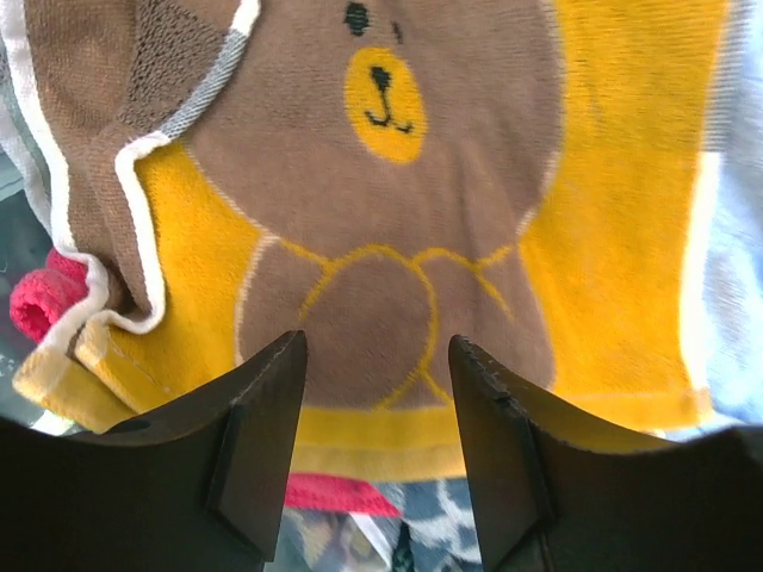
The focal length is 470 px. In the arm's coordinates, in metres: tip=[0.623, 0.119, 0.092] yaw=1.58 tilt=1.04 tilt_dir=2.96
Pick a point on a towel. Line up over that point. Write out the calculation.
Towel: at (383, 178)
Where the gripper would land: (367, 350)
Error right in the image ≈ 0.005 m
Error up in the image ≈ 0.062 m
Image right, in the arm's axes = (cos(yaw), sin(yaw)) = (cos(1.58), sin(1.58)) = (-0.009, 1.000)
Image up, in the arm's axes = (-sin(yaw), cos(yaw)) = (-1.000, -0.009)
Move = error right × image right + error up × image up = 0.005 × (-0.009, 1.000) + 0.062 × (-1.000, -0.009) = (-0.062, 0.004) m
Goal = tip + move = (0.623, 0.119) + (-0.062, 0.004) = (0.561, 0.123) m
Distance to move = √((-0.062)² + 0.004²) = 0.062 m
Lined up already (within 0.02 m)? 0.062 ≥ 0.02, so no
